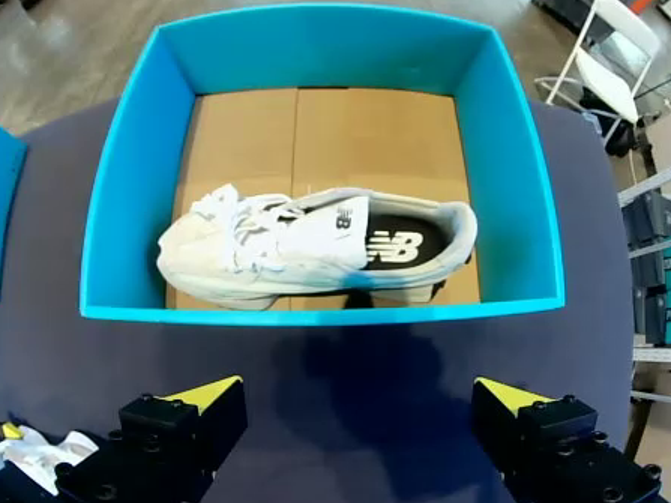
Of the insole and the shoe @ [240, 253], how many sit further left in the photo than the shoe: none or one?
none
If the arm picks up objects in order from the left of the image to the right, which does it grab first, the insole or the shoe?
the shoe
